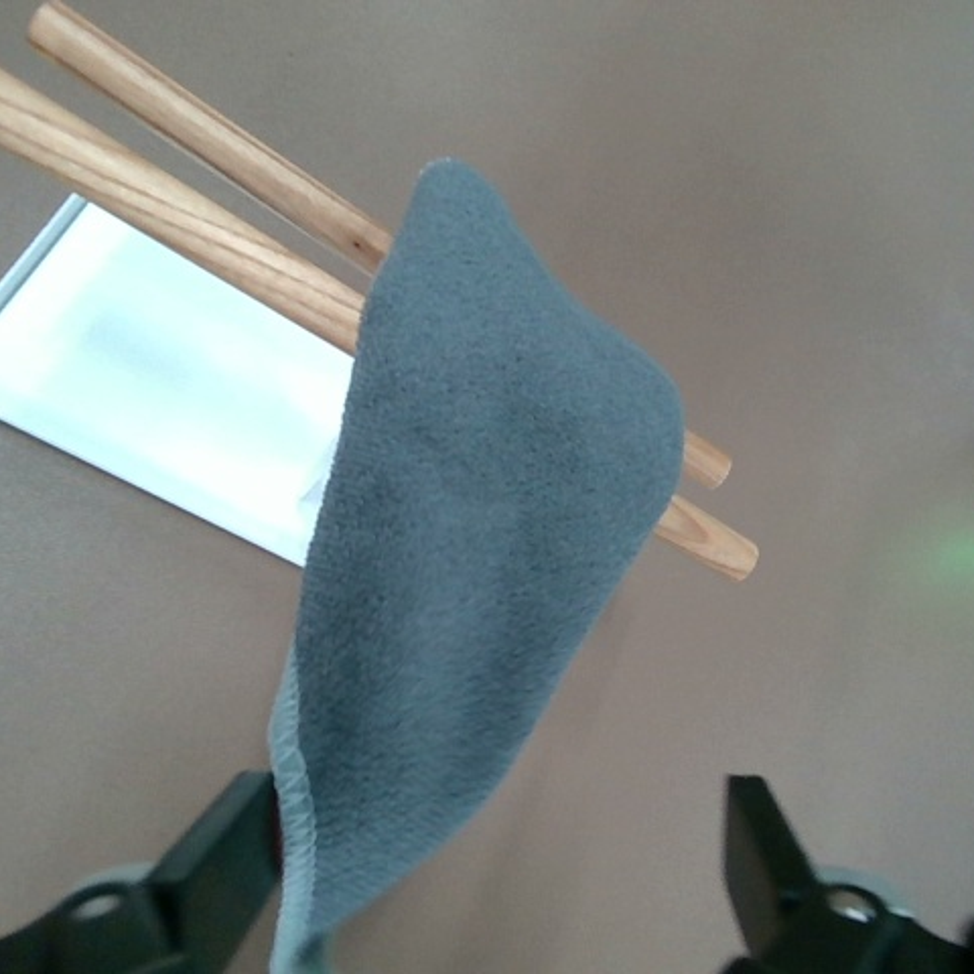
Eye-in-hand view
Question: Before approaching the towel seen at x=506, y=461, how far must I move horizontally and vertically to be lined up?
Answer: 2 millimetres to the left, 68 millimetres up

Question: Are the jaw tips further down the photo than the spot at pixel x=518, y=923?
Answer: no

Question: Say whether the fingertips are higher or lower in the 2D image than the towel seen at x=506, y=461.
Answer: lower

